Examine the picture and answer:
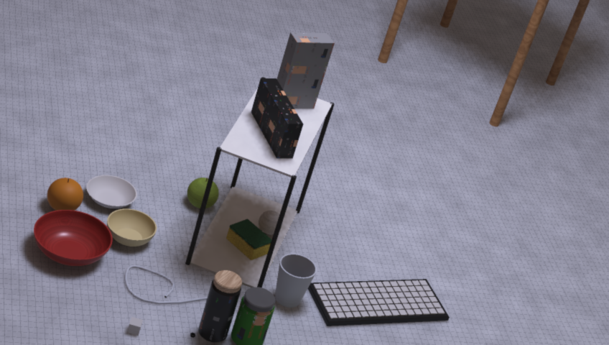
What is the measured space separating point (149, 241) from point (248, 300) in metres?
0.34

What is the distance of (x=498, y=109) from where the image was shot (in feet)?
12.84

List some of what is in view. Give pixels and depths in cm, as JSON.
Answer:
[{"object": "bowl", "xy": [131, 227], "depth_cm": 313.8}, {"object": "cube", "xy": [134, 325], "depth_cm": 285.3}]

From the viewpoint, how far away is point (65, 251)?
9.892 feet

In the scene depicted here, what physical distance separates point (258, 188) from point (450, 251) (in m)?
0.48

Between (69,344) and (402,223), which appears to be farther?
(402,223)

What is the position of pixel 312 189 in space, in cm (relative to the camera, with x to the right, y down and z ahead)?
(1.8, 4.1, 345.5)

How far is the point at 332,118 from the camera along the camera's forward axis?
3.75m

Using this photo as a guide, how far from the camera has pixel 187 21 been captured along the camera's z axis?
13.045 ft

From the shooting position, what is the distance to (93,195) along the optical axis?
125.84 inches

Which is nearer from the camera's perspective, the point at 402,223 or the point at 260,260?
the point at 260,260

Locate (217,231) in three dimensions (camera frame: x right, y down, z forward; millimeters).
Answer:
(-196, 134, 3209)

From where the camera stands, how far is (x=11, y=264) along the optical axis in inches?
115.92

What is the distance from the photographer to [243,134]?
2.99 meters

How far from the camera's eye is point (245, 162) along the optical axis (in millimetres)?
3474

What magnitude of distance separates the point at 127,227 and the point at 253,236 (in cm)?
28.1

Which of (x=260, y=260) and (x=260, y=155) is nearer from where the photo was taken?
(x=260, y=155)

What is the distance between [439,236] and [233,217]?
1.701 feet
